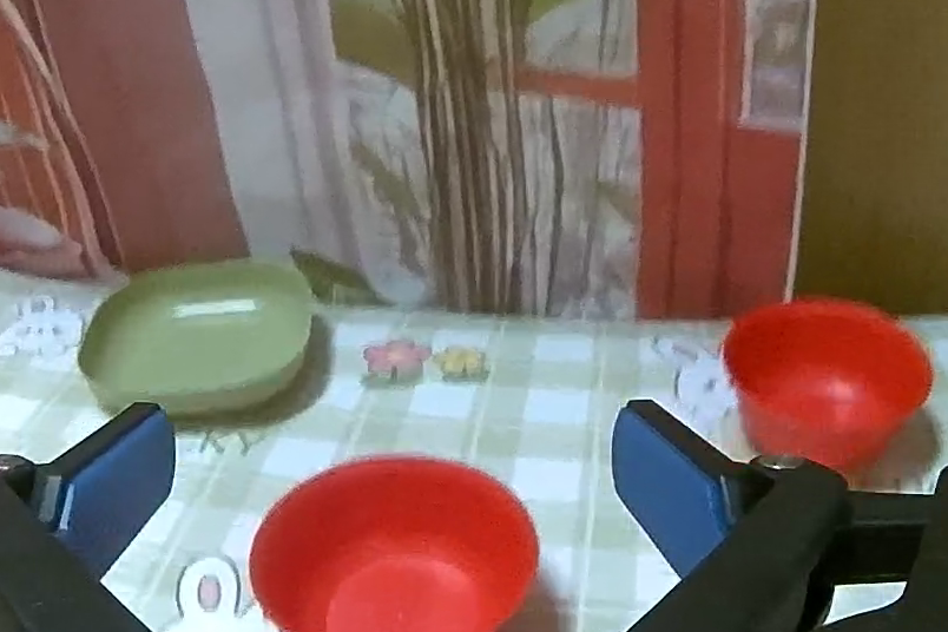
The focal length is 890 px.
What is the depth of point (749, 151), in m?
0.52
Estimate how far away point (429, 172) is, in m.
0.59
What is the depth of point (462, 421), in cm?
48.2
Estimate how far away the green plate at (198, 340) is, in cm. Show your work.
Real size ≈ 14.8 cm
Opposite edges: (79, 349), (310, 332)
Apparent size = √((310 - 79)² + (349 - 332)²) = 232 px
Depth = focal length × real size / apparent size = 890 × 14.8 / 232 = 56.8 cm
